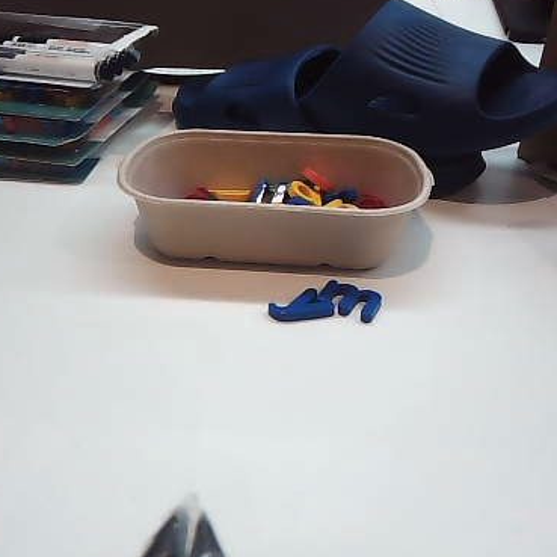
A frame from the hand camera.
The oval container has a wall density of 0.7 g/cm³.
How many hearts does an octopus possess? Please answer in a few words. Three hearts.
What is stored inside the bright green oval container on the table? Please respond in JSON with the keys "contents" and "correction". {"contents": "small colourful plastic pieces", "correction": "The oval container is beige, not bright green."}
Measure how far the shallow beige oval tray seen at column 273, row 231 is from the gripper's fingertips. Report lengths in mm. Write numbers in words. Three hundred seven millimetres.
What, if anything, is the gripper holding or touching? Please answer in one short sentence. The gripper does not appear to be holding or touching anything.
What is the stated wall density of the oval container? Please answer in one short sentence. The stated wall density of the oval container is 0.7 g/cm³.
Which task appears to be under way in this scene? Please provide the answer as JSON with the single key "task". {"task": "apparently moving small plastic letter-like pieces into or out of a container"}
